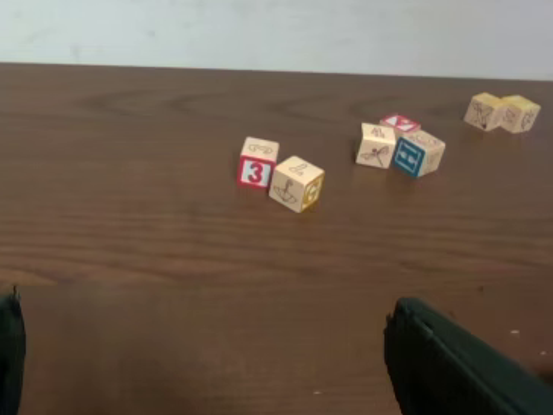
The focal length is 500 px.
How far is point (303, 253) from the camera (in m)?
0.355
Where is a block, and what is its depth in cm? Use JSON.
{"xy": [297, 181], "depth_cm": 38.2}
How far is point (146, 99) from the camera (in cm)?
53.4
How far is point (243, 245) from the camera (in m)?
0.357
